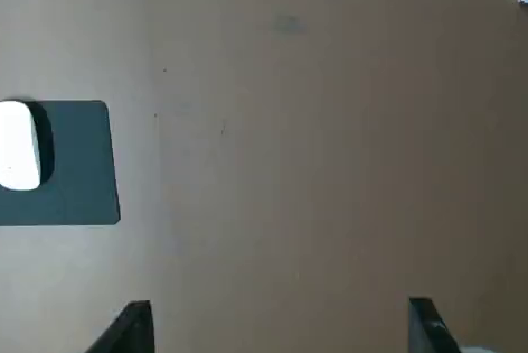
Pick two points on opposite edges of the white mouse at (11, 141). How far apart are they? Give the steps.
Real span ≈ 11.2 cm
Edges: (5, 100), (18, 189)
Apparent span = √((18 − 5)² + (189 − 100)²) = 90 px
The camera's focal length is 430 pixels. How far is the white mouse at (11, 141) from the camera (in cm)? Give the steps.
Depth = focal length × real span ÷ apparent span = 430 × 11.2 ÷ 90 = 53.5 cm
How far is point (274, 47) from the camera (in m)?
0.521
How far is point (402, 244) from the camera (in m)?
0.574
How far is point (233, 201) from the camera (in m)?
0.562
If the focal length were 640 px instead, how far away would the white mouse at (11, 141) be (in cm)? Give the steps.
Depth = focal length × real span ÷ apparent span = 640 × 11.2 ÷ 90 = 79.6 cm
